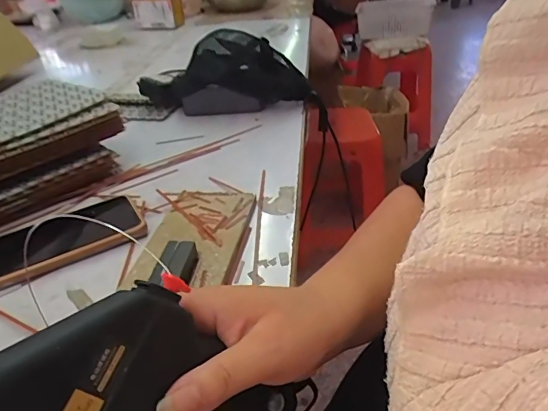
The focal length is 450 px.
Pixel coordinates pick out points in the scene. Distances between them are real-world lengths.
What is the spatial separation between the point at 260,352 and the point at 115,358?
68mm

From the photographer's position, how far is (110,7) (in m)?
1.523

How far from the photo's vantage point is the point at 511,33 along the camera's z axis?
21.5 centimetres

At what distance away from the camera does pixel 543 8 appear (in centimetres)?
20.4

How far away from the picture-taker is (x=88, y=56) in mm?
1180

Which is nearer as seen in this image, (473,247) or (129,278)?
(473,247)

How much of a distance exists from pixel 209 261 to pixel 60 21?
1.454 m

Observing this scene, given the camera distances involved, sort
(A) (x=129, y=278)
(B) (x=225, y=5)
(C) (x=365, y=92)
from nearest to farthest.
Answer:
(A) (x=129, y=278) < (B) (x=225, y=5) < (C) (x=365, y=92)

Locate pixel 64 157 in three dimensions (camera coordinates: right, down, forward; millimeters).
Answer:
(-248, -57, 527)

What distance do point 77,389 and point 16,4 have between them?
6.281ft

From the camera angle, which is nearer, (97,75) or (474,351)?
(474,351)

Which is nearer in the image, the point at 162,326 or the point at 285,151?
the point at 162,326

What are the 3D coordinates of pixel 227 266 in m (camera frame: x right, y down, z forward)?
(-0.042, 0.055, 0.399)

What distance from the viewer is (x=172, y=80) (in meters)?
0.735

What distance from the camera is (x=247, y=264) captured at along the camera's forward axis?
1.355 feet

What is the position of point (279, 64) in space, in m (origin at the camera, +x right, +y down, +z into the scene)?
(0.009, -0.231, 0.733)

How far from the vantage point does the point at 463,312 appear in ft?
0.606

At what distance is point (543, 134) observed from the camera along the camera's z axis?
7.30 inches

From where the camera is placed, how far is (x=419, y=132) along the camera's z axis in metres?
2.308

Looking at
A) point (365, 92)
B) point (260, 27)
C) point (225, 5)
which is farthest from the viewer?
point (365, 92)

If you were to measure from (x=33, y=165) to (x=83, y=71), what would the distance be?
0.750 metres

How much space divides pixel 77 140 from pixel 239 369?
1.394ft

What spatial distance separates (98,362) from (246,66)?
66.5 cm
